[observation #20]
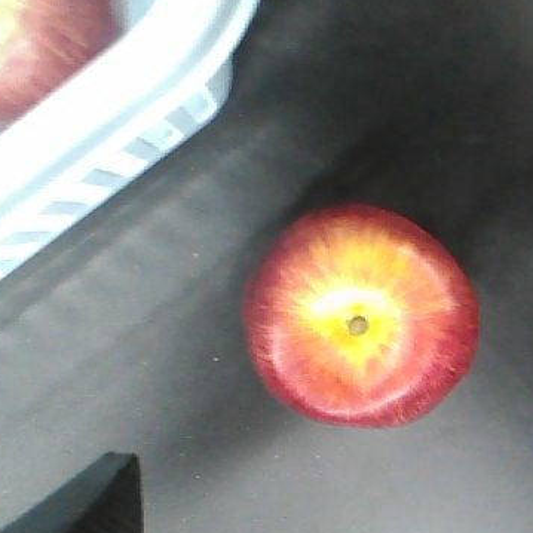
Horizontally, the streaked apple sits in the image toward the right.
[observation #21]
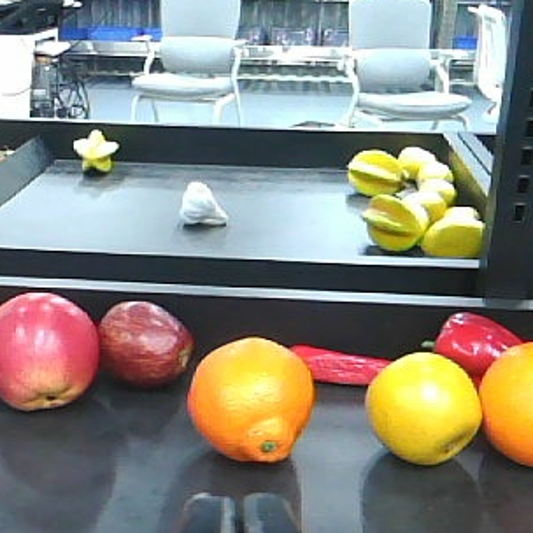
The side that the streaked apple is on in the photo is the left.
